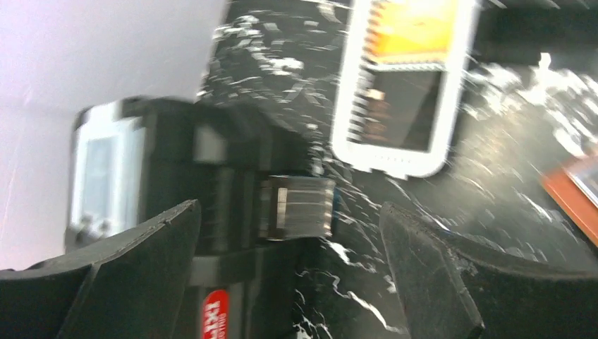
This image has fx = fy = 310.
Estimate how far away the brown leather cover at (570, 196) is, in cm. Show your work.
Actual span ≈ 4.8 cm
Opposite edges: (559, 169), (586, 235)
Span in pixels = √((586 − 559)² + (235 − 169)²) = 71 px
Distance from the camera = focal length × actual span / span in pixels = 310 × 4.8 / 71 = 21.0 cm
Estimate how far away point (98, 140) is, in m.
0.271
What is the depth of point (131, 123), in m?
0.238
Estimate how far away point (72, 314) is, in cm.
6.5
